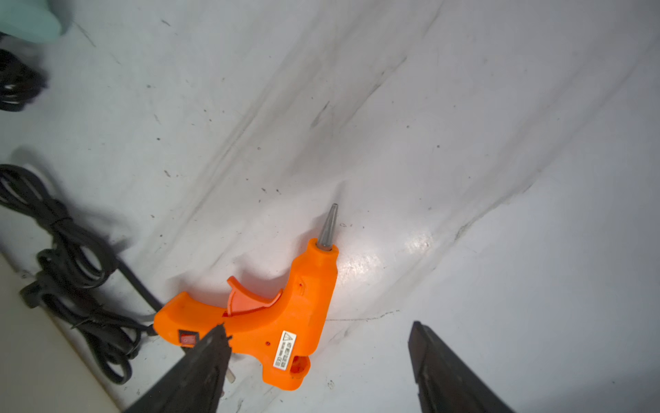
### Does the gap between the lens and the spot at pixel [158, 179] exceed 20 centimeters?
No.

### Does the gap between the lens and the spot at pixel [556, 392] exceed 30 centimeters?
No.

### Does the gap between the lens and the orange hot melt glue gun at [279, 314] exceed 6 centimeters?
Yes.

